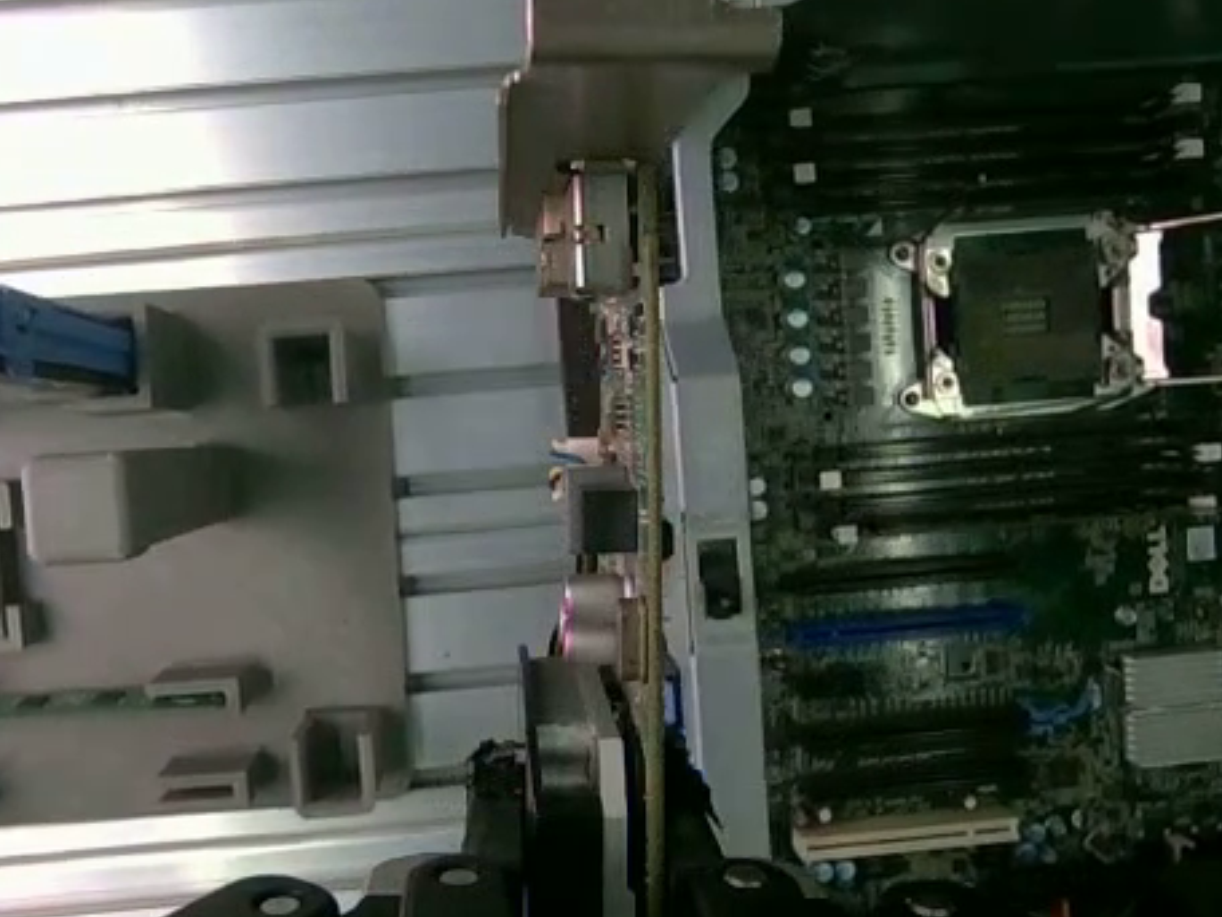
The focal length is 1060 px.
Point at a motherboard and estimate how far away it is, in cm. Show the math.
Location: (1051, 323)
Edge pixels: (1053, 76), (1053, 864)
Size in the image = 864 - 76 = 788 px
Actual size: about 30.6 cm
Depth = focal length * actual size / size in the image = 1060 * 30.6 / 788 = 41.2 cm
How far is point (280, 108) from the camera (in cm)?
41.5
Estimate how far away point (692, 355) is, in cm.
26.0
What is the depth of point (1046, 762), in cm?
41.8
